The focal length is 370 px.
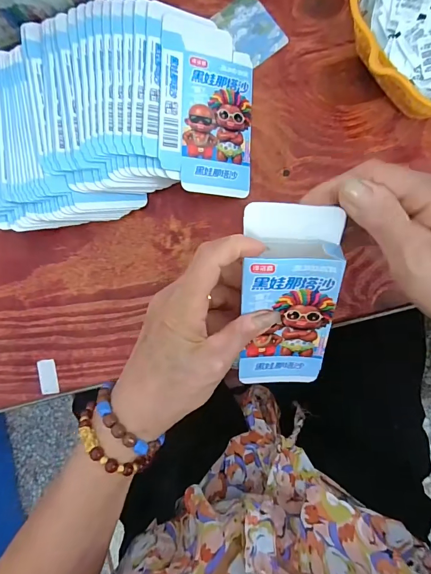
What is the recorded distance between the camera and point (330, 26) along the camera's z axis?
0.333 meters

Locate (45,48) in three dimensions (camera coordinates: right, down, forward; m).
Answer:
(-0.144, -0.202, 0.309)

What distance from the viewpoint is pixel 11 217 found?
32.0 cm

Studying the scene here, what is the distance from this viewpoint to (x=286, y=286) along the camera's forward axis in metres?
0.248

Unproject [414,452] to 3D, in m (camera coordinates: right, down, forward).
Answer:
(0.232, 0.194, 0.427)

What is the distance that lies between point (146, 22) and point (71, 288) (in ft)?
0.792

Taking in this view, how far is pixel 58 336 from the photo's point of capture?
0.347 meters

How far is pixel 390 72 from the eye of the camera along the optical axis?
0.873 feet

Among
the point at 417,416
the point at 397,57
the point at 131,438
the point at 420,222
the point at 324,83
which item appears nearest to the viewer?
the point at 420,222

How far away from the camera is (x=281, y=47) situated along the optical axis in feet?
1.101

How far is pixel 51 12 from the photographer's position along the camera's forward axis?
12.29 inches

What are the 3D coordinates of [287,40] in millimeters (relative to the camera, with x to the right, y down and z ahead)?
(66, -227, 335)

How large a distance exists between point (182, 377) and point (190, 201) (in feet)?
0.575

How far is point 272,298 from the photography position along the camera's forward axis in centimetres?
25.4

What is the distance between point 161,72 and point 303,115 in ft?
0.430

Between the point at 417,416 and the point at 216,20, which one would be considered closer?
the point at 216,20

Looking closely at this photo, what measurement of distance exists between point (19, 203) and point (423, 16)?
0.364 metres

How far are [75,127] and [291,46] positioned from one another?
0.208m

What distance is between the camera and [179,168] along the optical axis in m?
0.313

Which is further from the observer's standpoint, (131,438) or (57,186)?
(57,186)

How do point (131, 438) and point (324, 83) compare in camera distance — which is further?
point (324, 83)

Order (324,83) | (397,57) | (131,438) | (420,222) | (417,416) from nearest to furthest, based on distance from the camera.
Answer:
(420,222) → (131,438) → (397,57) → (324,83) → (417,416)

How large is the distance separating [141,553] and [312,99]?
403mm
